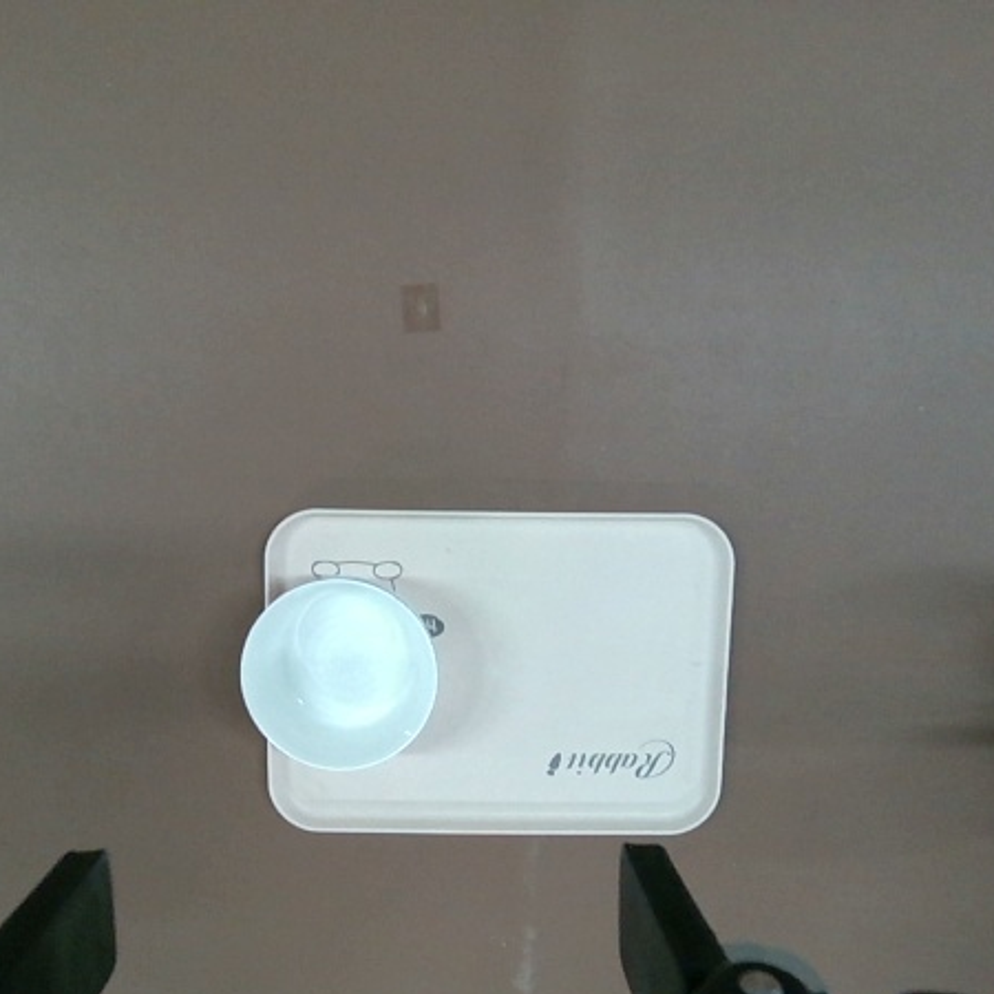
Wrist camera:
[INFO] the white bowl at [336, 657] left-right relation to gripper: Left.
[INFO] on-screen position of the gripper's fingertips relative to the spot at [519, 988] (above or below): Above.
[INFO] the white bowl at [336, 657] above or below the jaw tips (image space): Above.
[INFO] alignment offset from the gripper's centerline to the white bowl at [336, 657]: Left by 0.047 m, down by 0.049 m.
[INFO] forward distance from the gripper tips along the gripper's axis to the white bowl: 0.392 m.
